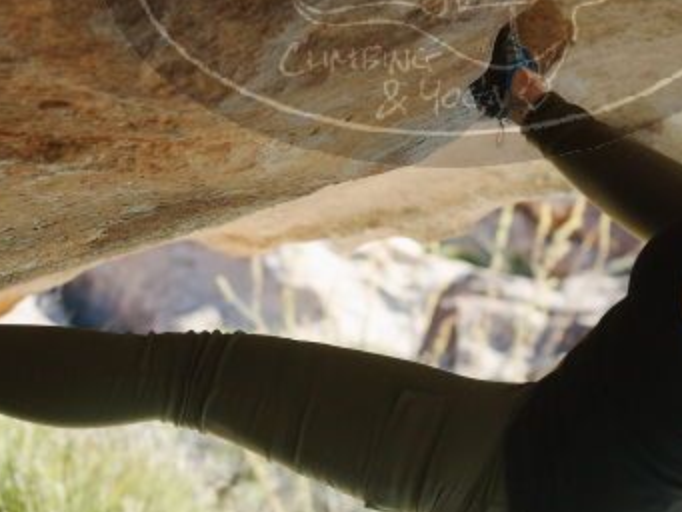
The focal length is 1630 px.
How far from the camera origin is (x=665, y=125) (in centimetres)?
376

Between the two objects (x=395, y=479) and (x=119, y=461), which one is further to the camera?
(x=119, y=461)

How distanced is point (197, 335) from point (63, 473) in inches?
103

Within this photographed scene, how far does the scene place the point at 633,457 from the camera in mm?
2230

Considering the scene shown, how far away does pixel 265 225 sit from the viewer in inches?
171

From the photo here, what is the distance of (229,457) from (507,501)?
515cm

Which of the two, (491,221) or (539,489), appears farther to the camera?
(491,221)

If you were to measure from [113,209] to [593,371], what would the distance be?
0.76m

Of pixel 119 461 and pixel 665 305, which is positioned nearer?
pixel 665 305

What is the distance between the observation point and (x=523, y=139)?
9.49 ft

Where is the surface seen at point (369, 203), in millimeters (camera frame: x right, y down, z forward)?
(73, -138, 4249)

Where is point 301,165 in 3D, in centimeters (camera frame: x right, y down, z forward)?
(-6, -14, 247)

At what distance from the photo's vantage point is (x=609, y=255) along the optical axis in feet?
32.3

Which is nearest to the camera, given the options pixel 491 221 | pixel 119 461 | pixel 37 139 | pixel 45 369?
pixel 37 139

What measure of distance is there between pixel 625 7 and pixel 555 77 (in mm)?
206

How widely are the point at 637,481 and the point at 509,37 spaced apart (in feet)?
2.58

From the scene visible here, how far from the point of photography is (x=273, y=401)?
2454 mm

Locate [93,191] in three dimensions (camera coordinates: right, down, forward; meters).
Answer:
(-0.35, -0.09, 2.33)

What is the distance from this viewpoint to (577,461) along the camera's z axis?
89.3 inches

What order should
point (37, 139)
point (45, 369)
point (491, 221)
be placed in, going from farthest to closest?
point (491, 221) → point (45, 369) → point (37, 139)

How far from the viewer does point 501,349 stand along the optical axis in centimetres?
841

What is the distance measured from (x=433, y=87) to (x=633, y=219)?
52cm

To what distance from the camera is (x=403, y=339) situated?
8.32 meters
